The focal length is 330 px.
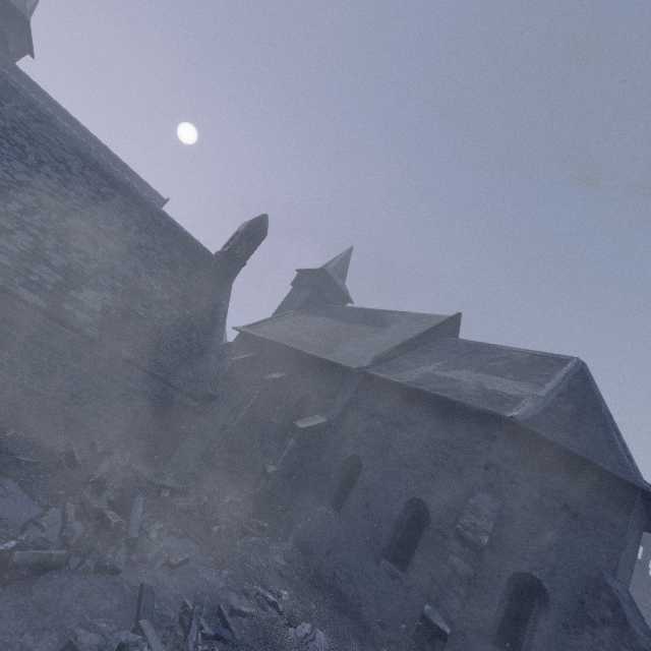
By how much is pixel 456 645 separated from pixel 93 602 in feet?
26.1

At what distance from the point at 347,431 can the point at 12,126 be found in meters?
16.7

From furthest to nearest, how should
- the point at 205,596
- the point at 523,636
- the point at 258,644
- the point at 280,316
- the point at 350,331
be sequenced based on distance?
1. the point at 280,316
2. the point at 350,331
3. the point at 523,636
4. the point at 205,596
5. the point at 258,644

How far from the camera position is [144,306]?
12305mm

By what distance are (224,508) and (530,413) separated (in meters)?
10.6

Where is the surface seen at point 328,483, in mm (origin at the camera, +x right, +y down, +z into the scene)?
(95, 5900, 12141)

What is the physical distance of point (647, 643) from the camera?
6914 mm

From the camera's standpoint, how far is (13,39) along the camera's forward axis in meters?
21.0

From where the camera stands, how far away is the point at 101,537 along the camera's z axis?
648 cm

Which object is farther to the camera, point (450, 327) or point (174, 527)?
point (450, 327)

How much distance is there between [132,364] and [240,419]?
6189 millimetres

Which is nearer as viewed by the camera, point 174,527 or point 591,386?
point 174,527

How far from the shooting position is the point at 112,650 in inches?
184

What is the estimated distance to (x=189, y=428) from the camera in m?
11.9

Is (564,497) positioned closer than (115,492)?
No

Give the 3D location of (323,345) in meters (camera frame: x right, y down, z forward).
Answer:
(-0.08, 1.08, 17.72)

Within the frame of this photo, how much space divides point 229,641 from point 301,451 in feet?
22.5

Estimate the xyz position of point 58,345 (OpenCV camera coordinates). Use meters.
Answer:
(-7.91, 0.59, 9.65)

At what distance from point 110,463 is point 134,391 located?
2620mm

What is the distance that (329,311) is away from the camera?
2489cm

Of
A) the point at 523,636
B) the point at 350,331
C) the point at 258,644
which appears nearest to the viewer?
the point at 258,644

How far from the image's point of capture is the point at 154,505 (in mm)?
8672

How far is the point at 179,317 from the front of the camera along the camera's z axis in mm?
13508
